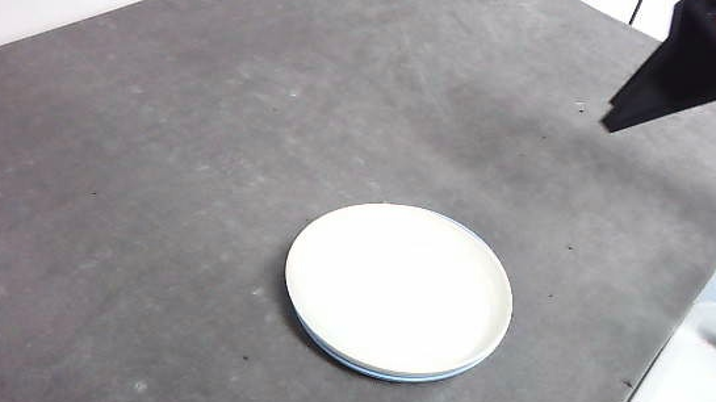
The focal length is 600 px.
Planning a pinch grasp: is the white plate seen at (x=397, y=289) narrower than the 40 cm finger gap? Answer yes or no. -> Yes.
